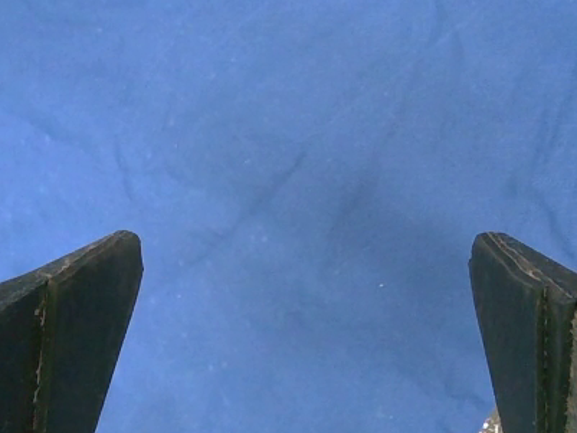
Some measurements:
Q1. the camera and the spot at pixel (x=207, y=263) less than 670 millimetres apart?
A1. yes

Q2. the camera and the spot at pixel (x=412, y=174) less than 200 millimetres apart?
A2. no

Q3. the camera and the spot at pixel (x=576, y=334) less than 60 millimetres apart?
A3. no

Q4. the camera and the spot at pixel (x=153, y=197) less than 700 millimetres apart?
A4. yes

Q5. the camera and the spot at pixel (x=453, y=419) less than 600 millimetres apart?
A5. yes

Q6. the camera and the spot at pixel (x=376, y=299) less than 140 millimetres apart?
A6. no

